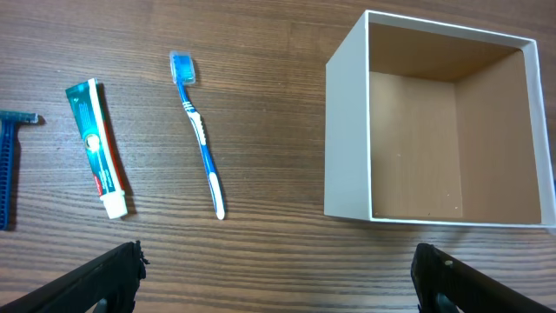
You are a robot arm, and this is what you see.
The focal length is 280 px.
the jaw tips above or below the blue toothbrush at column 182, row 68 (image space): below
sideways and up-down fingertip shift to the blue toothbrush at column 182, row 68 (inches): left by 4.0, up by 1.0
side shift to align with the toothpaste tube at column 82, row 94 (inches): left by 7.8
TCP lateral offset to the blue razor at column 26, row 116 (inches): left by 9.6
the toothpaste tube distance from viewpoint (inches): 11.2
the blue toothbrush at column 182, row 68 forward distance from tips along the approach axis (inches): 9.6
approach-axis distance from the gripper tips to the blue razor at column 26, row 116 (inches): 7.5
